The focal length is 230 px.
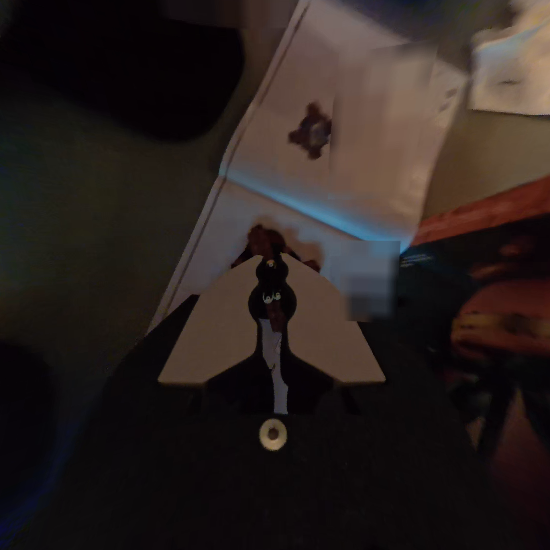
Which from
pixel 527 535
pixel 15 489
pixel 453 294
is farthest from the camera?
pixel 15 489

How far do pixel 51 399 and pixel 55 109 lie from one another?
229mm

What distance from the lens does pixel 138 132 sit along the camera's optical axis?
193 mm

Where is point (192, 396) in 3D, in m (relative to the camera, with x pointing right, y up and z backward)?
(-0.022, -0.032, -0.060)

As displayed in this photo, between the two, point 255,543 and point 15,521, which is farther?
point 15,521

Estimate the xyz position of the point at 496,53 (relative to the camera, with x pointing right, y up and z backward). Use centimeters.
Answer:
(20.3, 20.4, -21.2)

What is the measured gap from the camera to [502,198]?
13.4 centimetres

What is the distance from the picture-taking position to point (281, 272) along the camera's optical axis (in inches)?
4.57

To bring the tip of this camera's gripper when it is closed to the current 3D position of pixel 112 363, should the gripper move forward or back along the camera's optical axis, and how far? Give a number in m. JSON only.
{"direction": "forward", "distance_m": 0.040}

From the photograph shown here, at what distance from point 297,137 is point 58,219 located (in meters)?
0.208

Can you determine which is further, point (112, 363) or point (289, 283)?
point (112, 363)

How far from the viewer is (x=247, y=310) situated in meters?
0.086

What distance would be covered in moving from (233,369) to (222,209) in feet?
0.521

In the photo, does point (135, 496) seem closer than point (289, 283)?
Yes

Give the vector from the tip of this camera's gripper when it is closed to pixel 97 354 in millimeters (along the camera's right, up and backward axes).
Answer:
(-140, -73, -39)

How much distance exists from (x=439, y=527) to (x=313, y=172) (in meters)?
0.209

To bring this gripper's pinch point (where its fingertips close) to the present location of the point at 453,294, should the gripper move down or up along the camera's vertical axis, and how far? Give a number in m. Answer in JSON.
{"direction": "down", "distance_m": 0.022}

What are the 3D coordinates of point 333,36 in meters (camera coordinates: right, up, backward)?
(0.054, 0.221, -0.214)

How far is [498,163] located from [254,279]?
28.3cm

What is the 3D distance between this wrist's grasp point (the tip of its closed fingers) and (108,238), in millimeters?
142

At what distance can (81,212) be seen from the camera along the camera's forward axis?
18.6 centimetres

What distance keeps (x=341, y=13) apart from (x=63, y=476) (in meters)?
0.348

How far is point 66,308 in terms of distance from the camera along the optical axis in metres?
0.182

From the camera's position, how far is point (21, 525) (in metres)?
0.170

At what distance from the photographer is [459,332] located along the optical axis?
4.90 inches

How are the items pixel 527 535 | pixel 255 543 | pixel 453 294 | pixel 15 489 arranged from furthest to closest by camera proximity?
pixel 15 489, pixel 453 294, pixel 527 535, pixel 255 543

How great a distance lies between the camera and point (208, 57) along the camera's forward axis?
0.190 metres
